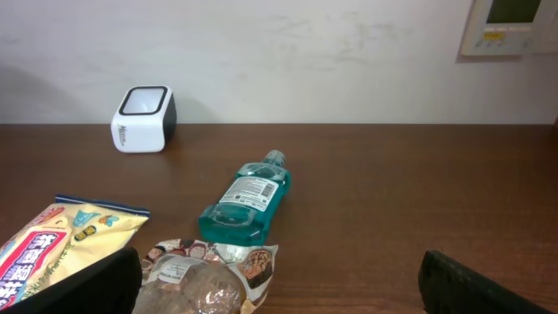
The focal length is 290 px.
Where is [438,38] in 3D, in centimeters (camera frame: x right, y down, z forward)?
(29.8, -22.2, 54.0)

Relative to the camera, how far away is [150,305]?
235mm

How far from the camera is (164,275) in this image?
257 millimetres

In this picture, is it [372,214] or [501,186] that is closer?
[372,214]

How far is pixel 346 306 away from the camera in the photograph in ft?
0.865

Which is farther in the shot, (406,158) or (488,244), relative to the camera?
(406,158)

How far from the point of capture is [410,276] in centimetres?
29.1

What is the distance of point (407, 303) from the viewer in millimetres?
266

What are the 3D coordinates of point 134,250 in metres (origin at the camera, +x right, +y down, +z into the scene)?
(-0.046, 0.030, 0.092)

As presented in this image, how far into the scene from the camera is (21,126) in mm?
633

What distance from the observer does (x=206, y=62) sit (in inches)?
22.65

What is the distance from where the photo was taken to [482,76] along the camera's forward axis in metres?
0.574

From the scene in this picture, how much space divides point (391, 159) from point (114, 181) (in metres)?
0.449

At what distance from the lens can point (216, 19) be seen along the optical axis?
1.760 feet

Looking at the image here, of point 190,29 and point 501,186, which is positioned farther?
point 190,29

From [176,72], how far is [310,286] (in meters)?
0.488

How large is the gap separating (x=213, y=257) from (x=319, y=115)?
1.366ft

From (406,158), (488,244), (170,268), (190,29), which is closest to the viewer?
(170,268)

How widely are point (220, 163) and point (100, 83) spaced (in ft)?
1.113

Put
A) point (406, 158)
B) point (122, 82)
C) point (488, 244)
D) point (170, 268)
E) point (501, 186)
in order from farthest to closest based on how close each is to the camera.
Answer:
point (122, 82), point (406, 158), point (501, 186), point (488, 244), point (170, 268)

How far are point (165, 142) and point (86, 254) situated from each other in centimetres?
26.8

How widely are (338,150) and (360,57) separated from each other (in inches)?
7.52

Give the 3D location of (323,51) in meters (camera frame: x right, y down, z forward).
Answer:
(0.086, -0.203, 0.560)
